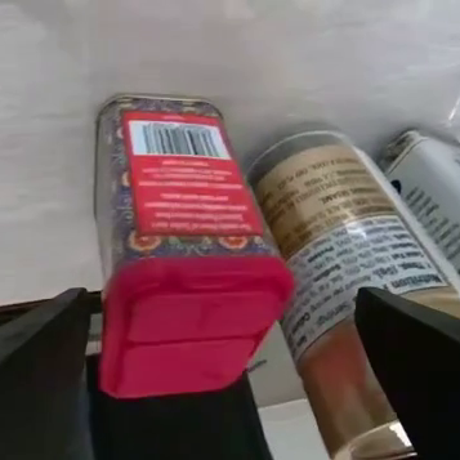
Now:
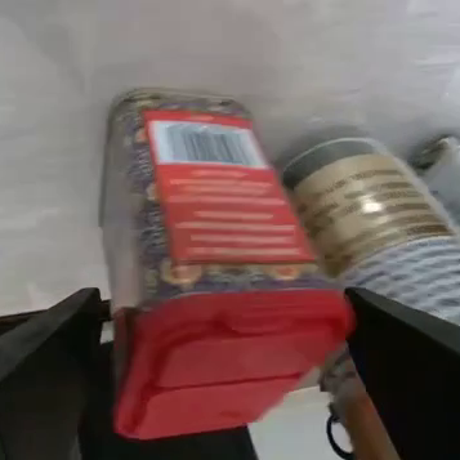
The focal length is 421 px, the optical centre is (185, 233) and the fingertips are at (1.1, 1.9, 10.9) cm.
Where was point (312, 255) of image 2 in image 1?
[260, 229]
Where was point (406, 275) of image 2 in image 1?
[350, 249]
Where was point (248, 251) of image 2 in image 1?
[203, 225]
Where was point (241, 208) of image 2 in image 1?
[201, 190]
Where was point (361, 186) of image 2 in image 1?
[320, 173]
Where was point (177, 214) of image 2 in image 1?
[144, 196]
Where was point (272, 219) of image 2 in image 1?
[228, 200]
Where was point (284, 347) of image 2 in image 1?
[234, 306]
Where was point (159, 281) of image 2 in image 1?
[126, 248]
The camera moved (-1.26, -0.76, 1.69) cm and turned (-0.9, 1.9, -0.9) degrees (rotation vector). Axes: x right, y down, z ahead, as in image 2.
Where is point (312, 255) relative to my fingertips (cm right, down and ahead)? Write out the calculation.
In image 1: (260, 229)
Lens distortion: small
Corrected for the turn = (260, 229) rotated by (0.9, -1.9, 0.9) degrees = (246, 223)
Disparity in x = 246 − 312 = -66 px
Pixels from centre = 246 − 185 = 61 px
Depth = (focal length × move right − pixels from centre × move ahead) ÷ disparity = (421 × (-1.26) − 61 × 1.69) ÷ (-66) = (-530.46 − 103.09) ÷ (-66) = -633.55 ÷ (-66) = 9.6 cm
Right of the camera = (x − centre x) × depth ÷ focal length = (312 − 185) × 9.6 ÷ 421 = 2.9 cm
Down from the camera = (y − centre y) × depth ÷ focal length = (255 − 233) × 9.6 ÷ 421 = 0.5 cm
Offset = (right, down, depth) − fingertips = (2.9, 0.5, 9.6) − (1.1, 1.9, 10.9) = (1.8, -1.4, -1.3) cm
Would closing now pinch that exact spot? maybe
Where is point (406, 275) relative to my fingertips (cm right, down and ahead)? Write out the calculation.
In image 1: (350, 249)
Lens distortion: small
Corrected for the turn = (350, 249) rotated by (0.9, -1.9, 0.9) degrees = (334, 245)
Disparity in x = 334 − 406 = -72 px
Pixels from centre = 334 − 185 = 149 px
Depth = (focal length × move right − pixels from centre × move ahead) ÷ disparity = (421 × (-1.26) − 149 × 1.69) ÷ (-72) = (-530.46 − 251.81) ÷ (-72) = -782.27 ÷ (-72) = 10.9 cm
Right of the camera = (x − centre x) × depth ÷ focal length = (406 − 185) × 10.9 ÷ 421 = 5.7 cm
Down from the camera = (y − centre y) × depth ÷ focal length = (275 − 233) × 10.9 ÷ 421 = 1.1 cm
Offset = (right, down, depth) − fingertips = (5.7, 1.1, 10.9) − (1.1, 1.9, 10.9) = (4.6, -0.8, 0.0) cm
Would closing now pinch that exact spot? maybe
